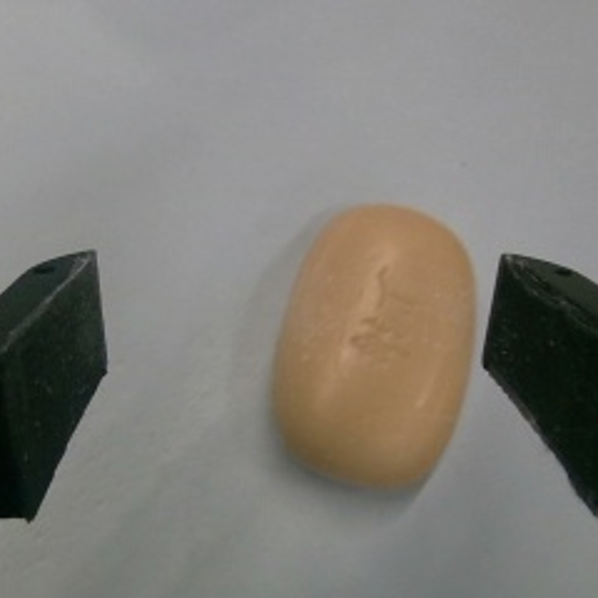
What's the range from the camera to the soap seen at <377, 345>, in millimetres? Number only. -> 157
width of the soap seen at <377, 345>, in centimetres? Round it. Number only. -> 6
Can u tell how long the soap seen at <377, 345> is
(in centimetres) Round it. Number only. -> 9
